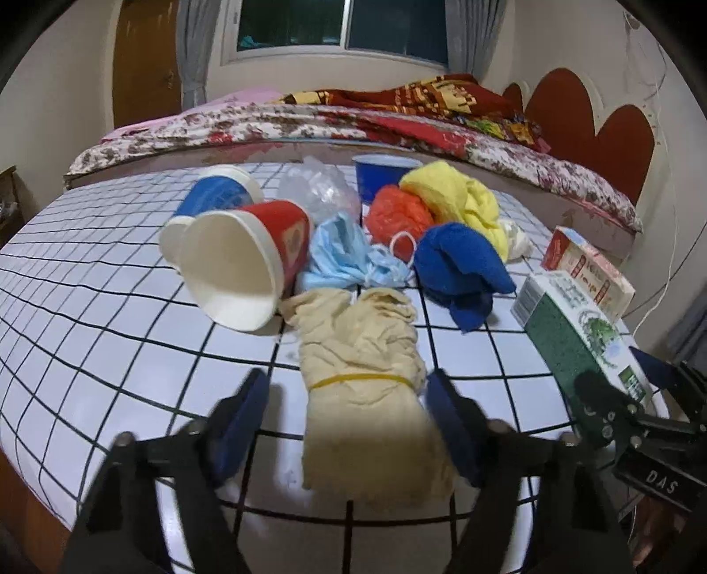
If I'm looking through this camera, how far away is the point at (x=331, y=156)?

0.480 meters

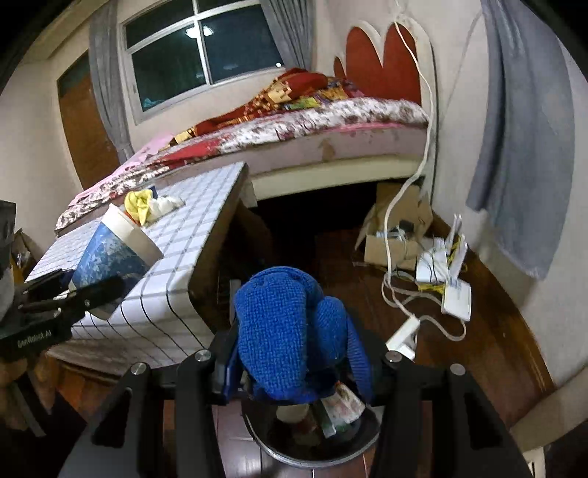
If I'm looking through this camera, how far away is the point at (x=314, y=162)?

0.743 meters

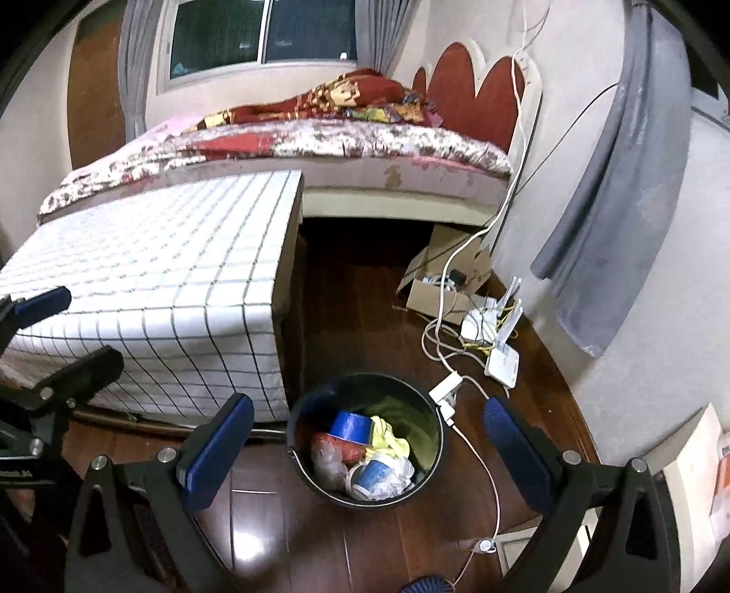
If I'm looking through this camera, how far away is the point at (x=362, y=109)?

1.224 meters

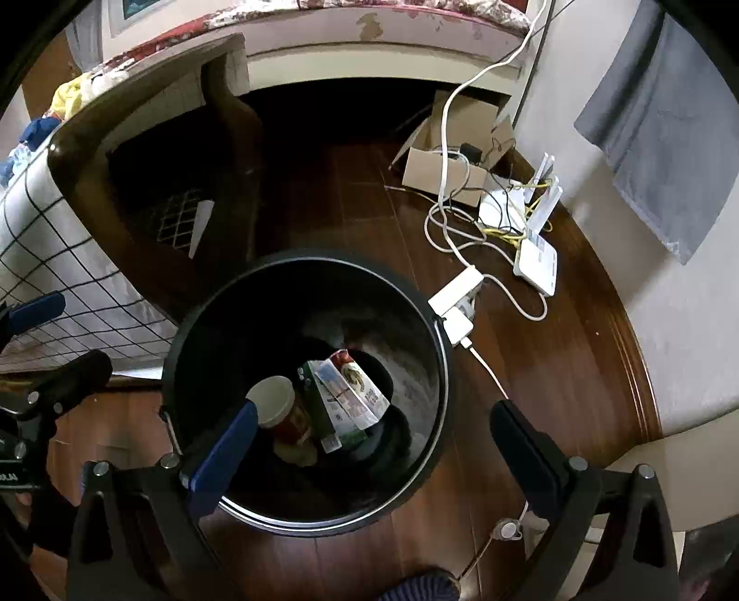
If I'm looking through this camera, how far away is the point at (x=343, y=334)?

0.389 meters

